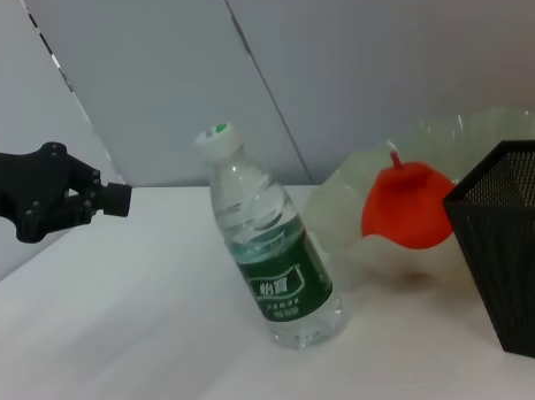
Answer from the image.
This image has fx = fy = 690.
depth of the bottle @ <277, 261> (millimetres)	503
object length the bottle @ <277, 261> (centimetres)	18.5
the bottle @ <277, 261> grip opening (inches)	2.3
